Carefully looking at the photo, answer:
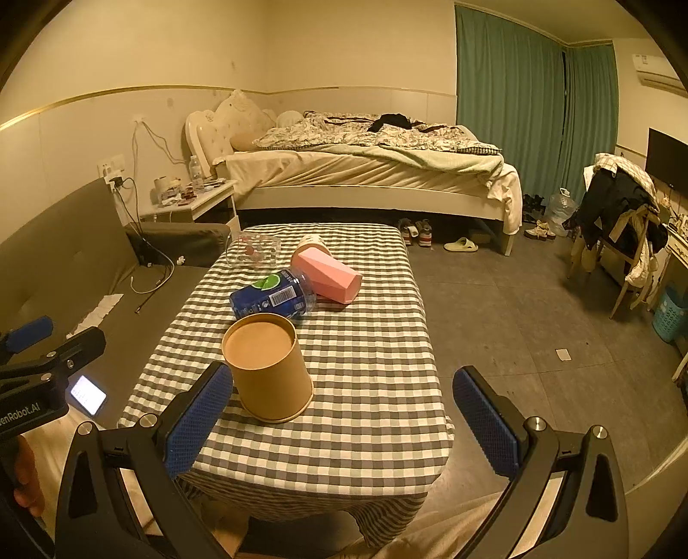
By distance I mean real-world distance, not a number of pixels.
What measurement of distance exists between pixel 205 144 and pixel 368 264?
5.071 feet

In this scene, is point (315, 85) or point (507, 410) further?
point (315, 85)

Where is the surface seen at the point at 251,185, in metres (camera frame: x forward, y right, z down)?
(1.476, -0.567, -0.632)

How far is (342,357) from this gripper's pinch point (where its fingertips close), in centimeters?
20.0

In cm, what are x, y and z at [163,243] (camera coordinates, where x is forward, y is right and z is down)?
(89.6, -73.9, -18.6)

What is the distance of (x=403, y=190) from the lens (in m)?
1.42

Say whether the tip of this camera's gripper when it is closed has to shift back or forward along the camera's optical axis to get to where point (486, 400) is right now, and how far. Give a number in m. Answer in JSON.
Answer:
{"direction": "back", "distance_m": 0.052}

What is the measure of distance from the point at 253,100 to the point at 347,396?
281.0 cm

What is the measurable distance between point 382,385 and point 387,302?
0.15m

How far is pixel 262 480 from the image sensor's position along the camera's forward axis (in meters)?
0.19

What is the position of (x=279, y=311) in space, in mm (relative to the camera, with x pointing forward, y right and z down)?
(335, -83, 29)

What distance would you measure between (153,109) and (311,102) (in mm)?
1910

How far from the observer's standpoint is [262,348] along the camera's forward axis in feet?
0.77

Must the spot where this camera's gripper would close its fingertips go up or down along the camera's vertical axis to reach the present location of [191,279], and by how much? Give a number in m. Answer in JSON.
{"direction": "up", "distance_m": 0.069}

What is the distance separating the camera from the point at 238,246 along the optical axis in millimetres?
561

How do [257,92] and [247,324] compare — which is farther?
[257,92]

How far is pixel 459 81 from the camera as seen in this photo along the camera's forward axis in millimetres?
2037

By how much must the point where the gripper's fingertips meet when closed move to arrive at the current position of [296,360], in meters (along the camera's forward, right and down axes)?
(0.107, -0.045, 0.029)

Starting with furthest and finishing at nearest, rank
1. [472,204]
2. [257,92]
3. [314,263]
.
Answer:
1. [257,92]
2. [472,204]
3. [314,263]

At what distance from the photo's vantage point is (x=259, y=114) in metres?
2.07

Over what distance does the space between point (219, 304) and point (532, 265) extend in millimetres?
1853

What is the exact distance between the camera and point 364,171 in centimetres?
139.9

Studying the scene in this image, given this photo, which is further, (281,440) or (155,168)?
(155,168)

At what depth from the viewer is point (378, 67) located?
81.19 inches

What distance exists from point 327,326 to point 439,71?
3069mm

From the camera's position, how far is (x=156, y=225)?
907 millimetres

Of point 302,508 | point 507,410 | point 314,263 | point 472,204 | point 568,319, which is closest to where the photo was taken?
point 507,410
